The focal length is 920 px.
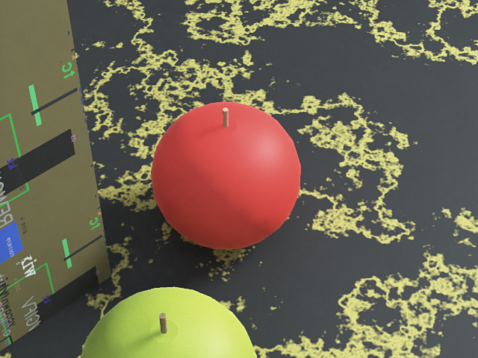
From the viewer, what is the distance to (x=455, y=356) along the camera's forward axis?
41.9 centimetres

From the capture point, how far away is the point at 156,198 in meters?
0.44

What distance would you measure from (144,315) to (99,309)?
0.287 feet

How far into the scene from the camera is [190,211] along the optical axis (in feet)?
1.38

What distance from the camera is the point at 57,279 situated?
1.374 feet

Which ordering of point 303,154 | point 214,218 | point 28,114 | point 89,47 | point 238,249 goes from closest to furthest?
point 28,114, point 214,218, point 238,249, point 303,154, point 89,47

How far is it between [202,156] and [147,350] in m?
0.11

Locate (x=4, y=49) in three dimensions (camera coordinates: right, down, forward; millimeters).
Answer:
(-82, -45, 321)

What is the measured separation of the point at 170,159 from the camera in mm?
425

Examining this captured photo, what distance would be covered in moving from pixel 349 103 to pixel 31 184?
0.23 metres

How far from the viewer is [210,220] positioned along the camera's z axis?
42.0 centimetres

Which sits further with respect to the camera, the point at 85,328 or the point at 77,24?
the point at 77,24

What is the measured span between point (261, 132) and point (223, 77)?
5.19 inches

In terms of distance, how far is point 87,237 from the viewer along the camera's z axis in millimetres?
417

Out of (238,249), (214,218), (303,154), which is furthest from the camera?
(303,154)

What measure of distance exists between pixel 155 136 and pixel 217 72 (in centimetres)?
6.5

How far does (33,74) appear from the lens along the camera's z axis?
1.105 feet

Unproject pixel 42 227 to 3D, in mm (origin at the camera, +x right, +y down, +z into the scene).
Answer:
(-84, 21, 390)

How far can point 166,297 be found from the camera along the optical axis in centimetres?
36.3

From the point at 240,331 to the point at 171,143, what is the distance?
0.11m

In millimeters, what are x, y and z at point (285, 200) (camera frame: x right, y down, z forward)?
(22, 10, 429)

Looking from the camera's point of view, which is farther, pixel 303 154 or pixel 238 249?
pixel 303 154

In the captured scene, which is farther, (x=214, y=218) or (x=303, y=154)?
(x=303, y=154)
